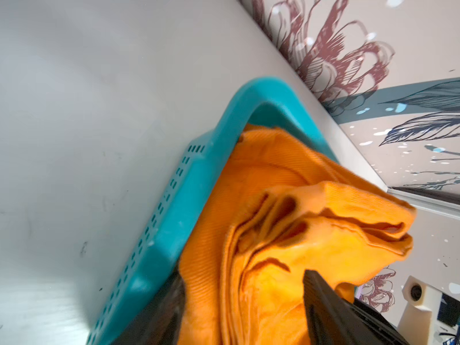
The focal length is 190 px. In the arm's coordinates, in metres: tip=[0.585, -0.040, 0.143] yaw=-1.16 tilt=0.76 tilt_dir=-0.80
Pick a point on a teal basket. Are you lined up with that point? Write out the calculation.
Teal basket: pixel (264, 103)
Going straight down, the gripper lands at: (229, 264)
Offset right in the image ~ 0.037 m
Offset up in the image ~ 0.081 m
Image right, in the arm's axes = (cos(yaw), sin(yaw)) = (cos(-1.16), sin(-1.16)) = (0.399, -0.917)
Image up, in the arm's axes = (-sin(yaw), cos(yaw)) = (0.917, 0.399)
Move = offset right * image right + offset up * image up = 0.037 * (0.399, -0.917) + 0.081 * (0.917, 0.399) = (0.089, -0.002) m
Target = tip + move = (0.585, -0.040) + (0.089, -0.002) = (0.674, -0.042) m
Length of the move = sqrt(0.089**2 + (-0.002)**2) = 0.089 m
Lined up (within 0.02 m)? 0.089 >= 0.02, so no
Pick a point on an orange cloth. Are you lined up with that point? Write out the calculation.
Orange cloth: pixel (347, 217)
Going straight down, the gripper lands at: (229, 264)
Offset right in the image ~ 0.095 m
Offset up in the image ~ 0.003 m
Image right, in the arm's axes = (cos(yaw), sin(yaw)) = (cos(-1.16), sin(-1.16)) = (0.399, -0.917)
Image up, in the arm's axes = (-sin(yaw), cos(yaw)) = (0.917, 0.399)
Move = offset right * image right + offset up * image up = 0.095 * (0.399, -0.917) + 0.003 * (0.917, 0.399) = (0.041, -0.086) m
Target = tip + move = (0.585, -0.040) + (0.041, -0.086) = (0.626, -0.126) m
Length of the move = sqrt(0.041**2 + (-0.086)**2) = 0.095 m
Lined up (within 0.02 m)? 0.095 >= 0.02, so no
